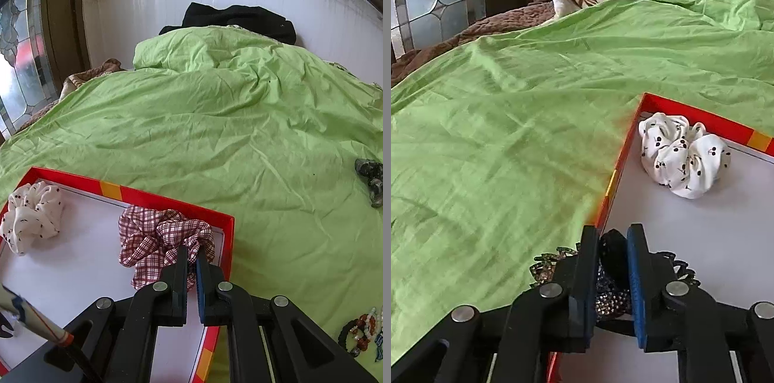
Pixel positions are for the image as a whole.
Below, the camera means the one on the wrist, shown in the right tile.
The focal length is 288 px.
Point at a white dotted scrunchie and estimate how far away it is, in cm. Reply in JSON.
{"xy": [682, 160], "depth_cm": 21.3}
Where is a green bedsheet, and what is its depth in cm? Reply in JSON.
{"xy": [474, 127], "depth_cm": 24.6}
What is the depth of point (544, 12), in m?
0.540
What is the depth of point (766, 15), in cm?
48.9
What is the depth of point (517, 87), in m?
0.295
